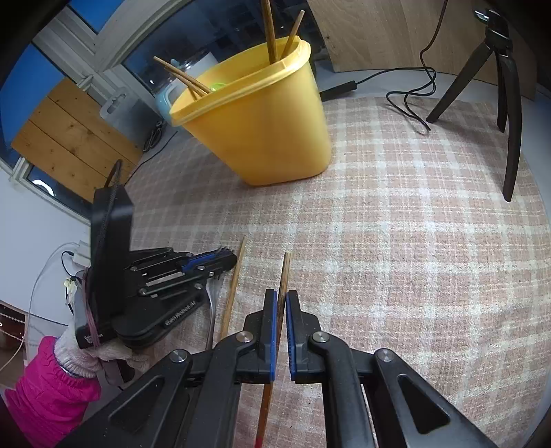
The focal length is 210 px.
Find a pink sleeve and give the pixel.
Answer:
(45, 389)

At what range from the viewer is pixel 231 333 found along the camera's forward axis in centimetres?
20.5

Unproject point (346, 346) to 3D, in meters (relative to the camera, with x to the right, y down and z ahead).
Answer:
(0.027, 0.041, 0.072)

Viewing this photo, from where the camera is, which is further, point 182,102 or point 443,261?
point 182,102

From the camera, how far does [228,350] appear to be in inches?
2.77

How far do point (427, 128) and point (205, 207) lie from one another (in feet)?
1.088

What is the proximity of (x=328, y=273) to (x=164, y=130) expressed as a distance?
67.7 cm

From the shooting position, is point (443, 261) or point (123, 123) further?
point (123, 123)

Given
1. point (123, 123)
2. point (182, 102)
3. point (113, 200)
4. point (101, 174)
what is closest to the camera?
point (113, 200)

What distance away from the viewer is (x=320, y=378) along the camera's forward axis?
65mm

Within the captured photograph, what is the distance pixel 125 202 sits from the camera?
9.7cm

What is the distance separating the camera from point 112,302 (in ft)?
0.351

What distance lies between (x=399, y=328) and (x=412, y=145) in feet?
0.670

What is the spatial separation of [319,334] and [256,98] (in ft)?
0.519

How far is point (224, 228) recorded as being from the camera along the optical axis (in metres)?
0.264

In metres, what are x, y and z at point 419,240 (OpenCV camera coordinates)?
(0.130, 0.001, 0.164)

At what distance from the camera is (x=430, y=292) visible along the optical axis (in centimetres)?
14.3

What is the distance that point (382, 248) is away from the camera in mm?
177

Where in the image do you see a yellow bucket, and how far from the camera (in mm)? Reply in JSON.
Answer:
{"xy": [261, 127], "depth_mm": 165}
